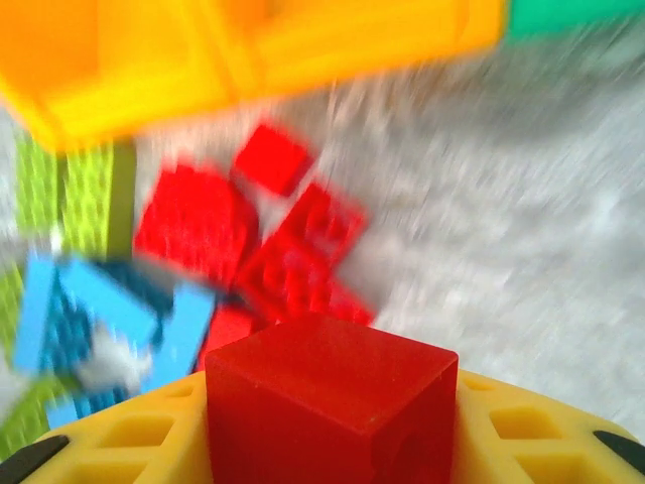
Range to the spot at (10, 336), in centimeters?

24.2 centimeters

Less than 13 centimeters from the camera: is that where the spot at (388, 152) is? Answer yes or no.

No

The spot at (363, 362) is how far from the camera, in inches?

2.8 inches

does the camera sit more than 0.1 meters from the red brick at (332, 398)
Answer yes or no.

No

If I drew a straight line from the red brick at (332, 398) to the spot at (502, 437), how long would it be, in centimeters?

3.4 centimeters

